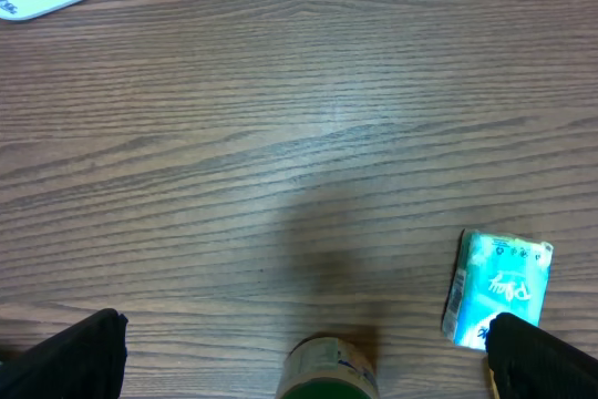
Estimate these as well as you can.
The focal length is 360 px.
A curtain is raised over the photo from its bottom edge. Which of the green-lidded jar at (328, 370) or the teal packet at (501, 278) gets covered first?
Answer:
the green-lidded jar
When the wrist drifts right in the image from above the green-lidded jar at (328, 370), is it going away from or toward the teal packet at (501, 278)?
Answer:
toward
Suppose something hits the green-lidded jar at (328, 370) on the side next to the teal packet at (501, 278). Does the green-lidded jar at (328, 370) move right or left in the image?
Answer:
left
